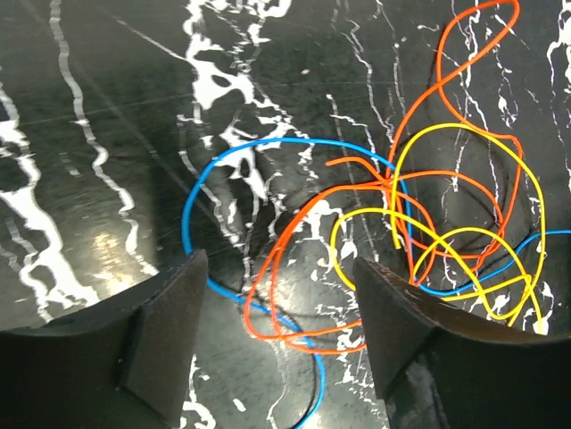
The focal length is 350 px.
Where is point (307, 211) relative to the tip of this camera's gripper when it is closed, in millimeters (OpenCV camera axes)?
(13, -23, 37)

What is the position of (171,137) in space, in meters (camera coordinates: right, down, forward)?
(-0.054, -0.038, 0.164)

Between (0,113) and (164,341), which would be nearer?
(164,341)

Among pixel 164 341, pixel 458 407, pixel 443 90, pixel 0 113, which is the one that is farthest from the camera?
pixel 443 90

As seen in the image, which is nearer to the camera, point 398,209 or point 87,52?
point 87,52

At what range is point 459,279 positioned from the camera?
0.735 feet

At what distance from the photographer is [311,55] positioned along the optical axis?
175 mm

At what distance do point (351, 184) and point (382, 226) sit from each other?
3.2 centimetres

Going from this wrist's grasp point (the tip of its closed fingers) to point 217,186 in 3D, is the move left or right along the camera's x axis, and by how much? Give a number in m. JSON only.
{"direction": "left", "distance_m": 0.033}

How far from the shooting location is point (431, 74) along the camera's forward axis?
19.4 centimetres

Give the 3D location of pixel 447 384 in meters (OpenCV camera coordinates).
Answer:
(0.028, 0.029, 0.060)

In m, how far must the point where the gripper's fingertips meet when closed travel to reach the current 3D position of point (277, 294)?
0.049

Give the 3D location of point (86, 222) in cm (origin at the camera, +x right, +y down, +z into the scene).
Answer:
(-9.3, 0.2, 16.0)

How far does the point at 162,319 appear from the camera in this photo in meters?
0.091

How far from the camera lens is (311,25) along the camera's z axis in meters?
0.173

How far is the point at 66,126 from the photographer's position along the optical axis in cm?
15.2

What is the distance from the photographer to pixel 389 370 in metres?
0.088

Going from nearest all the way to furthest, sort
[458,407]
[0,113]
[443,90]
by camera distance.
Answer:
[458,407]
[0,113]
[443,90]

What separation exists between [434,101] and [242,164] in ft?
0.381

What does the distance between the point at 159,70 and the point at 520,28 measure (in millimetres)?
208

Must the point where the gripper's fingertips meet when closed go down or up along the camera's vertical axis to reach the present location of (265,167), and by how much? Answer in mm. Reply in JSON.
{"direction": "up", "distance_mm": 45}

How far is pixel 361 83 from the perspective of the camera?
184 millimetres

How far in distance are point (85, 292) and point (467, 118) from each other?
22.9 centimetres

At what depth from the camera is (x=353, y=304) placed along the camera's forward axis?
0.129 metres

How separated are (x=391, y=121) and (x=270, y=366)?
0.154 m

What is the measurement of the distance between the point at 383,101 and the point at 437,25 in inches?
2.08

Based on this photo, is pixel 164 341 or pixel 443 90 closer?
pixel 164 341
